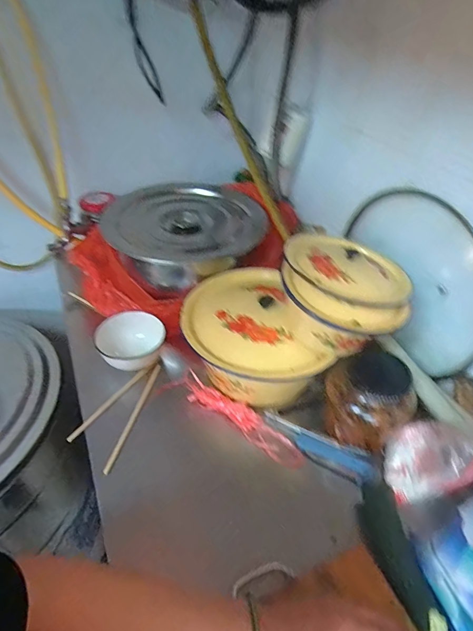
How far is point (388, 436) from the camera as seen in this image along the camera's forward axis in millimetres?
540

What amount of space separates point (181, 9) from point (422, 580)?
0.970 metres

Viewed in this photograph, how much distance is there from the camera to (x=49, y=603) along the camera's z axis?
297 millimetres

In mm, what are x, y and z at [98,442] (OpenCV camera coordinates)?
(-204, 188, 564)

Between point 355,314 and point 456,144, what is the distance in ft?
0.884

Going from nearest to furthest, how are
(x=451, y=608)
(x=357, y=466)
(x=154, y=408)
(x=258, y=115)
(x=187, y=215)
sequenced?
(x=451, y=608) → (x=357, y=466) → (x=154, y=408) → (x=187, y=215) → (x=258, y=115)

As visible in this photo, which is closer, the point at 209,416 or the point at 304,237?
the point at 304,237

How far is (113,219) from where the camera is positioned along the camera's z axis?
2.320 ft

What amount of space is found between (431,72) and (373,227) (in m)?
0.218

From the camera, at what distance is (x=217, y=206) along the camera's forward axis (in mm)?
772

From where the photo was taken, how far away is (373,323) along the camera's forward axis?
1.523 ft

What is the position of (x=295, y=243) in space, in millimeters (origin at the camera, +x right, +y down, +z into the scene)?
(80, -99, 518)

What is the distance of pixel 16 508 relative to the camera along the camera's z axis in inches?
23.60

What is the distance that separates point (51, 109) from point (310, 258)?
0.604 m

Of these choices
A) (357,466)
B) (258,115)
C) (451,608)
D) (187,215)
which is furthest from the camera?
(258,115)

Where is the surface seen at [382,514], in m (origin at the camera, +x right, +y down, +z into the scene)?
(0.182, 0.249, 0.476)

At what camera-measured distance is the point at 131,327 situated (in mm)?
665

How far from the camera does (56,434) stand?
0.621m

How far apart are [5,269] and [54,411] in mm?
425

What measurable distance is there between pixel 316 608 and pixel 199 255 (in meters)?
0.508

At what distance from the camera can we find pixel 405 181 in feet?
1.886

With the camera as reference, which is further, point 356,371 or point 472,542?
point 356,371

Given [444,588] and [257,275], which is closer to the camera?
[444,588]
